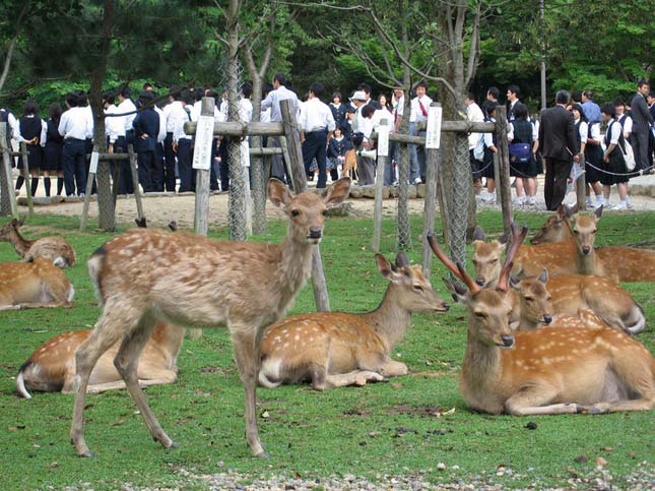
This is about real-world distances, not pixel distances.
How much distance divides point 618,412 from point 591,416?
0.61ft

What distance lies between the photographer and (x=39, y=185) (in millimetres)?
30562

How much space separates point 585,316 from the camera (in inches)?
362

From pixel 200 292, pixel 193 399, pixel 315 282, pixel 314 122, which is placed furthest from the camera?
pixel 314 122

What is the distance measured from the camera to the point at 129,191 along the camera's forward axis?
2397cm

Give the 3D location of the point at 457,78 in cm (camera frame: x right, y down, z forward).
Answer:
(149, -191, 1397)

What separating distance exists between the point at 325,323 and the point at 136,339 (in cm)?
208

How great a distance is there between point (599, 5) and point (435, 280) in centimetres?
595

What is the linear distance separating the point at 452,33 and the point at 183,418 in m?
8.13

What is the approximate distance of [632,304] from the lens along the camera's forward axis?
9867 mm

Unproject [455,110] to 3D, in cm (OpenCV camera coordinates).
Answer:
(155, -164, 1477)

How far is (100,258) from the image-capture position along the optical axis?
664 centimetres

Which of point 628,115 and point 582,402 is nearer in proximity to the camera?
point 582,402

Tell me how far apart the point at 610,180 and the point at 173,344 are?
13910mm

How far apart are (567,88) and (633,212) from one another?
17.4 metres

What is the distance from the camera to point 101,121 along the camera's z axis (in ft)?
59.5

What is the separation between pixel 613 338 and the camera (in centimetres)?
748

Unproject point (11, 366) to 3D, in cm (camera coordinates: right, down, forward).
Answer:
(-233, 89, 898)

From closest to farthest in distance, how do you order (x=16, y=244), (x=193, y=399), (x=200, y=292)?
(x=200, y=292)
(x=193, y=399)
(x=16, y=244)

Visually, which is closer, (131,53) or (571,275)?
(571,275)

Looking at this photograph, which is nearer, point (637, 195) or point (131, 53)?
point (131, 53)

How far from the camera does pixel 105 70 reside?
1708 centimetres

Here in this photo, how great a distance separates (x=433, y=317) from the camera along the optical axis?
35.6 ft
